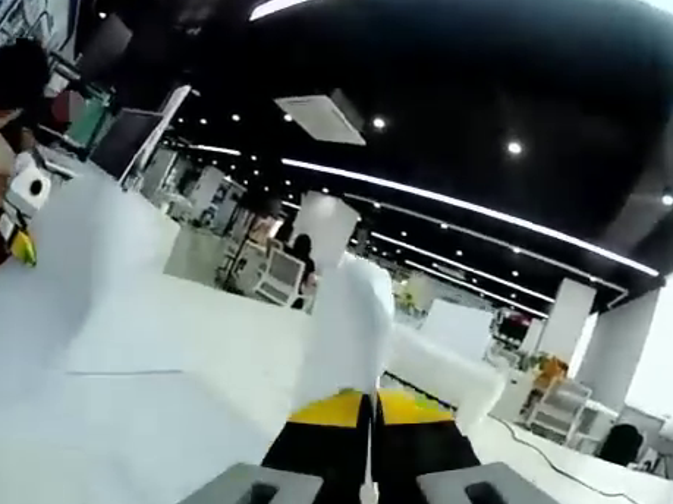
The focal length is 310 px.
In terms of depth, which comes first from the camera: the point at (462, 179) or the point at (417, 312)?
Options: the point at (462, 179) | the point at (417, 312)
the point at (462, 179)
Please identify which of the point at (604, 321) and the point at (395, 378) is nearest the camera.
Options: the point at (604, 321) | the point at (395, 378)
the point at (395, 378)
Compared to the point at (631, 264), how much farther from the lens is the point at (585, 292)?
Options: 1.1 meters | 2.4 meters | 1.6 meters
1.6 meters
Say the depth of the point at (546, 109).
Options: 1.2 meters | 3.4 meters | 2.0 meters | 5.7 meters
2.0 meters
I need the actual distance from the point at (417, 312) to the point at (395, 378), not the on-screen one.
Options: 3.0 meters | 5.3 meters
5.3 meters
